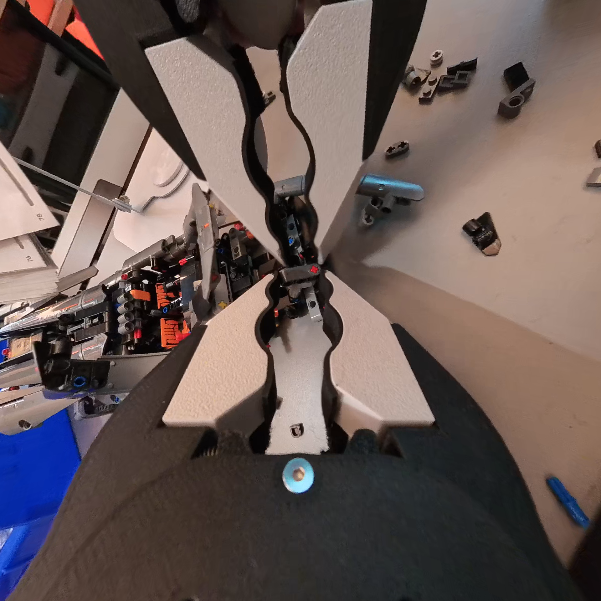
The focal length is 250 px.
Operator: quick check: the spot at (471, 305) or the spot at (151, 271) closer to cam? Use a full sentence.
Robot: Comparing the spot at (471, 305) with the spot at (151, 271), the nearer to the camera is the spot at (471, 305).
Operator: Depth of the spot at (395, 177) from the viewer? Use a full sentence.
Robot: The range from the camera to the spot at (395, 177) is 171 mm.
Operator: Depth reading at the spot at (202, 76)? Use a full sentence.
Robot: The camera is separated from the spot at (202, 76) by 78 mm.
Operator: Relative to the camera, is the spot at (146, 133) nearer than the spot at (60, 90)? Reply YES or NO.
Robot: YES
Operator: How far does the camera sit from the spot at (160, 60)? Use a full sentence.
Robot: The spot at (160, 60) has a depth from the camera of 75 mm.
